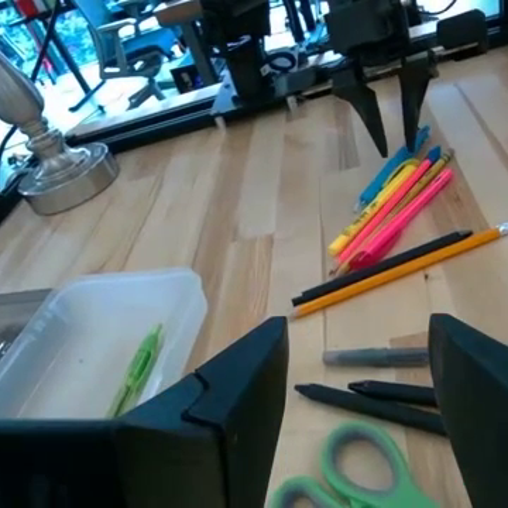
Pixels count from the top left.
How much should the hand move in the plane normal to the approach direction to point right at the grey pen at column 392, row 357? right 3.5 cm, then down 9.9 cm
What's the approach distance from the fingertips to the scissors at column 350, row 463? 9.7 cm
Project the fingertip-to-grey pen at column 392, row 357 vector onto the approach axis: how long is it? 15.0 cm
